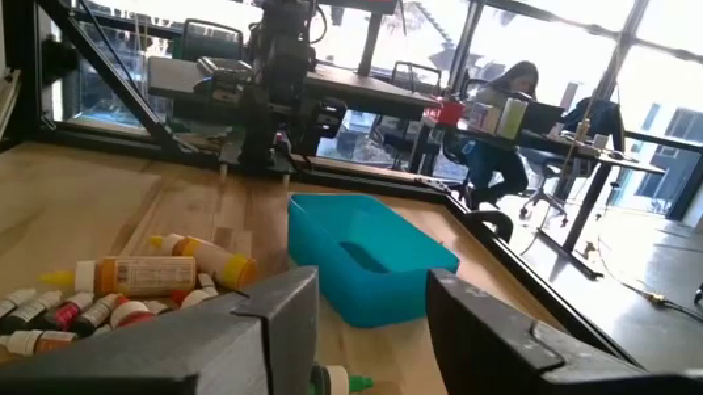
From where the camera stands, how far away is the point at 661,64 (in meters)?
3.850

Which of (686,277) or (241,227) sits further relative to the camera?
(686,277)

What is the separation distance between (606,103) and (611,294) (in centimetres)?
143.6

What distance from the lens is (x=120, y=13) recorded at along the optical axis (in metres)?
3.120

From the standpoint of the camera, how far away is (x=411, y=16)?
3488 millimetres

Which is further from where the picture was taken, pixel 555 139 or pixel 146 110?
pixel 555 139

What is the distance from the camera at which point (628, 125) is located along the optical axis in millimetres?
4014

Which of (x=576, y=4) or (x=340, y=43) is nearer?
(x=340, y=43)

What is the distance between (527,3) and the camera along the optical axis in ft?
11.701

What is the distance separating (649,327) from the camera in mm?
2554

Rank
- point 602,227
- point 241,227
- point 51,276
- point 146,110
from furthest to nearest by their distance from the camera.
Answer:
1. point 602,227
2. point 146,110
3. point 241,227
4. point 51,276

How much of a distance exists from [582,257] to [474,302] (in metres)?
3.667

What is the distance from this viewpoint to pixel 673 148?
419.1cm

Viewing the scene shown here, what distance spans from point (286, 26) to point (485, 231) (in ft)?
1.444

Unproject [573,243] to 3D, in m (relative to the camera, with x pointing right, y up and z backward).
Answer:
(1.711, -0.356, -3.312)

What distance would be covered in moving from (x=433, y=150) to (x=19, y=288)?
3.349m

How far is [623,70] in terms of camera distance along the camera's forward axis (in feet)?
12.557

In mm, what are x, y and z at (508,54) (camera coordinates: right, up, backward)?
(1321, 1206, -3675)

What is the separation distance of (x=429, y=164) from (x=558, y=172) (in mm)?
1207

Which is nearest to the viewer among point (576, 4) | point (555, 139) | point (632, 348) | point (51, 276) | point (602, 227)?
point (51, 276)

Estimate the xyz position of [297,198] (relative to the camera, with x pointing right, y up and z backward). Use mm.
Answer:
(-66, -2, -512)

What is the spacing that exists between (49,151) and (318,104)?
0.420 metres

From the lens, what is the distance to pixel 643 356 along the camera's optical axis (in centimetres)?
223.0
